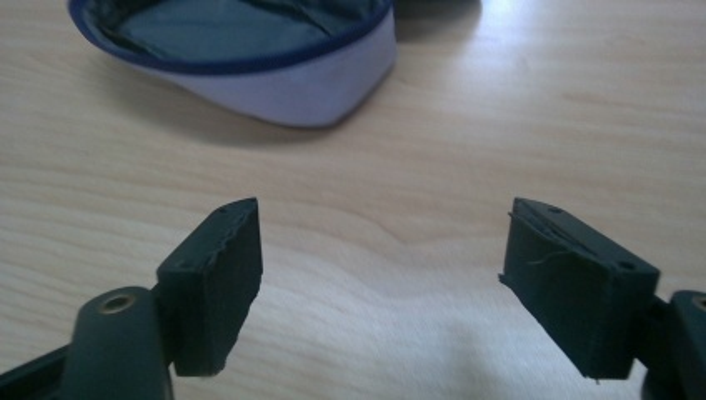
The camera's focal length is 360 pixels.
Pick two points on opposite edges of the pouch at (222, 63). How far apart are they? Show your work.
Physical size ≈ 14.5 cm
Edges: (130, 63), (392, 63)
Size in pixels = 392 - 130 = 262 px
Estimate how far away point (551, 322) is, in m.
0.08
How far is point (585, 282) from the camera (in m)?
0.07
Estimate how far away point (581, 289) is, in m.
0.07
